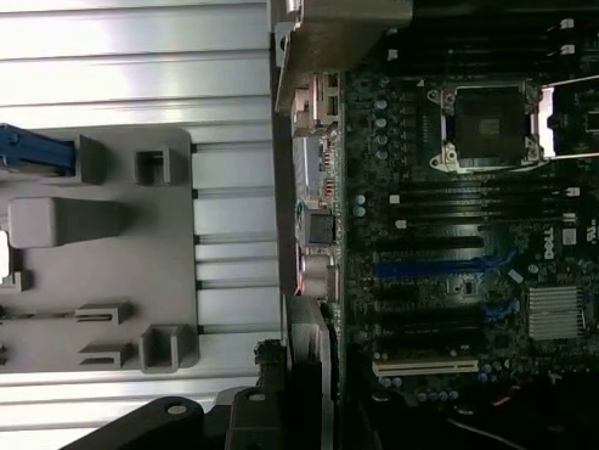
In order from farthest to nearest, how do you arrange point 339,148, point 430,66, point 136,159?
point 430,66
point 136,159
point 339,148

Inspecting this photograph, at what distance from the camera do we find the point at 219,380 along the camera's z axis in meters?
0.423

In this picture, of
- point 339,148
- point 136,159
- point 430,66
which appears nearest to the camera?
point 339,148

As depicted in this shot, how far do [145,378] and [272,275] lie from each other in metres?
0.147

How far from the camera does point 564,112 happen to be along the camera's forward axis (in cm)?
40.8

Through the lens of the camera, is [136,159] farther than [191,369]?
No

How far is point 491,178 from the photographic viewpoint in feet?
1.331

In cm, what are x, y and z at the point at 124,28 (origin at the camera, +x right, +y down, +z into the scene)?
(-15.2, -17.0, 40.6)

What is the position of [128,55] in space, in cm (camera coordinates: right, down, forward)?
(-14.9, -14.7, 40.7)

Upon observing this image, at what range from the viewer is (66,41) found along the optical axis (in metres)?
0.405

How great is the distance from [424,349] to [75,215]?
29.4 cm

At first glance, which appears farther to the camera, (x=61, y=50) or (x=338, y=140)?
(x=61, y=50)

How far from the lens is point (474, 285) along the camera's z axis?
410 mm

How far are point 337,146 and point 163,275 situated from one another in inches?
12.18

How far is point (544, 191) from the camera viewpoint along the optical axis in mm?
408

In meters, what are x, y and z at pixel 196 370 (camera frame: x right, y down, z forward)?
(-0.092, 0.129, 0.422)

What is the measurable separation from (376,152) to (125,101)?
220 mm

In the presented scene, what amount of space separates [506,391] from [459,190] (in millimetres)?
166

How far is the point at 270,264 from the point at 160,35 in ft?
0.721

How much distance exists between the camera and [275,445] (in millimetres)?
86

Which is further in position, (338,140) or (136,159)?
(136,159)

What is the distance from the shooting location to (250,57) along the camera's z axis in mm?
410

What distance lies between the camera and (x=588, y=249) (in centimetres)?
41.4
